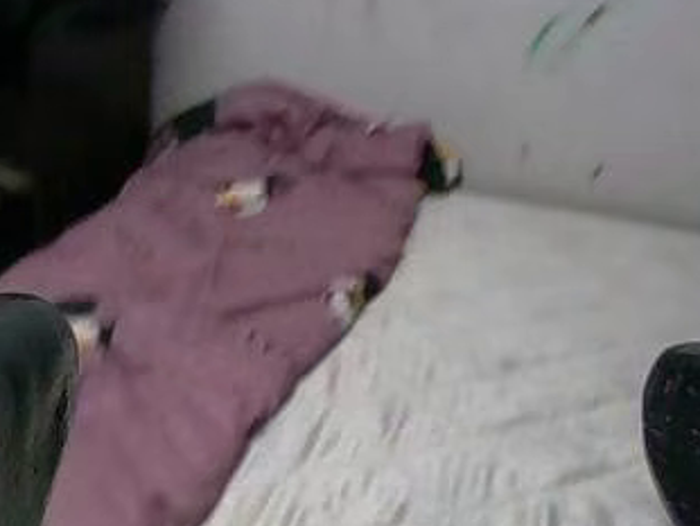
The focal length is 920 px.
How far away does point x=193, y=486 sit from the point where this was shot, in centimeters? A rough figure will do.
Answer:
72
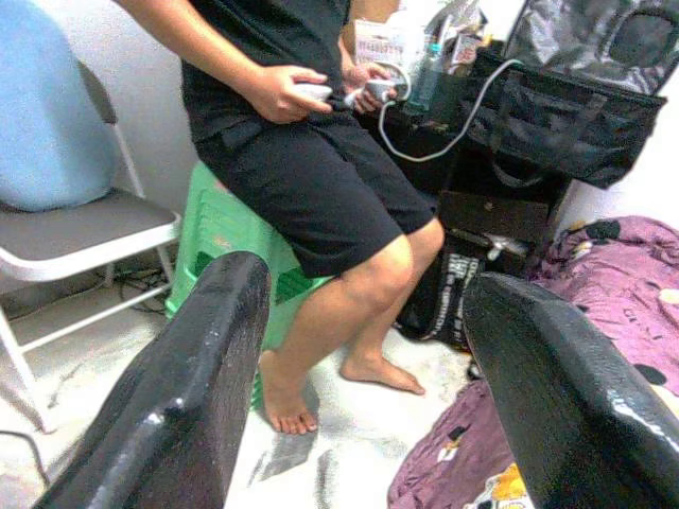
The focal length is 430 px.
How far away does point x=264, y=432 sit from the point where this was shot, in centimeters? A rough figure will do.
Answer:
94
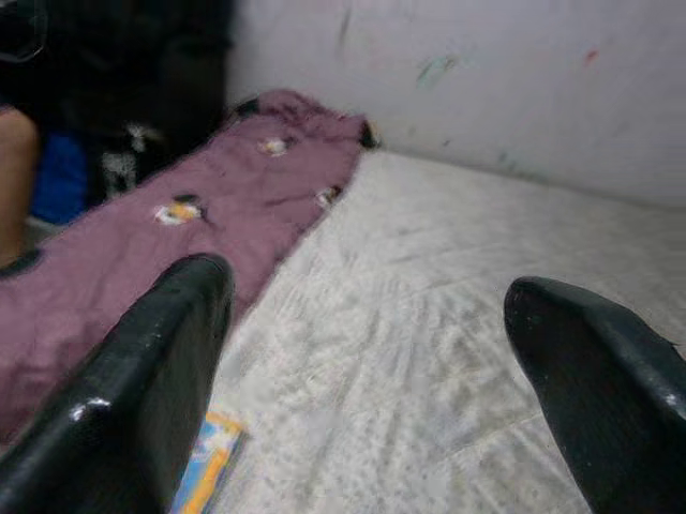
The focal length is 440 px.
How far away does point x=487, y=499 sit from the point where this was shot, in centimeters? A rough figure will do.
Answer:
46
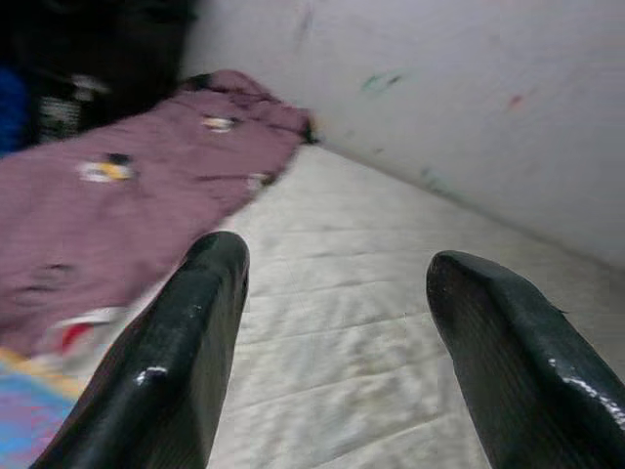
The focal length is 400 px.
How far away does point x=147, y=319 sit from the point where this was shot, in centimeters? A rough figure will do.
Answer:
6
